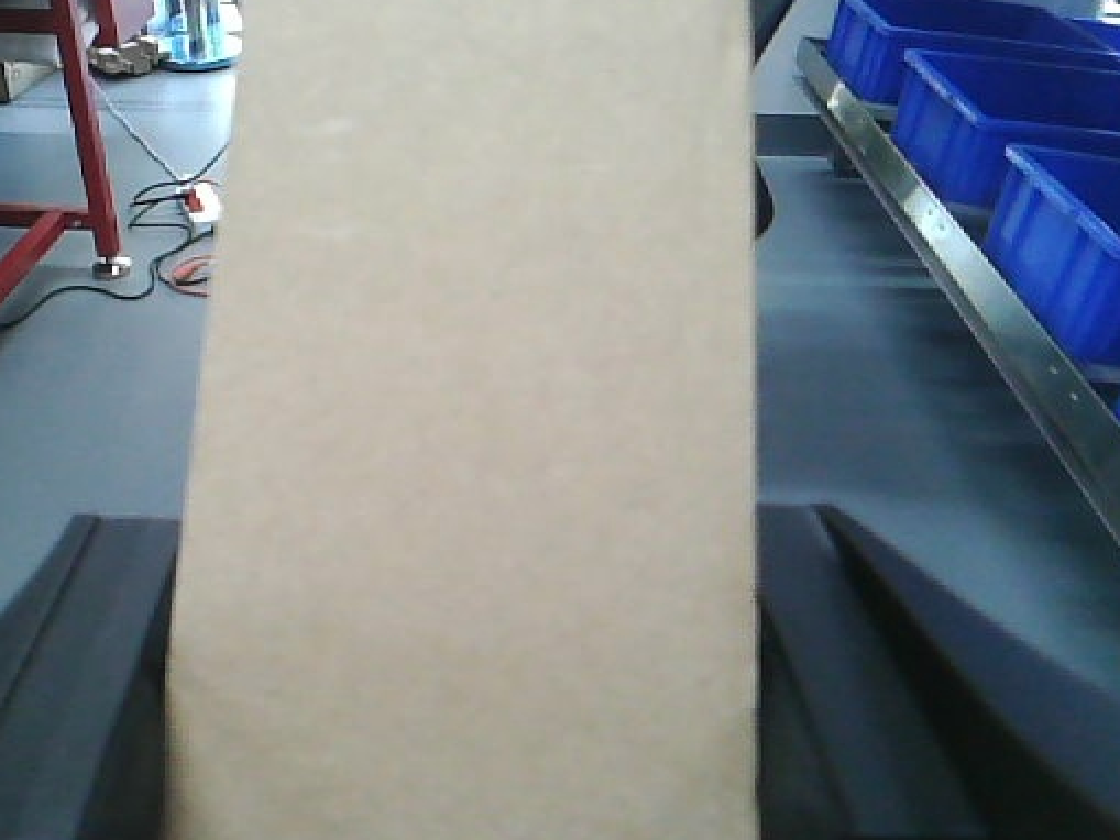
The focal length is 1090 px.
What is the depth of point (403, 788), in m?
0.078
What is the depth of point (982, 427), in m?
1.891
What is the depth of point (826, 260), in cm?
242.9
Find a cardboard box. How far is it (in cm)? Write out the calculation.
Pixel: (474, 346)
Edges: (207, 321), (753, 321)
Size in the image = 753 - 207 = 546 px
Physical size ≈ 4.2 cm
Distance from the camera = focal length × physical size / size in the image = 1090 × 4.2 / 546 = 8.4 cm
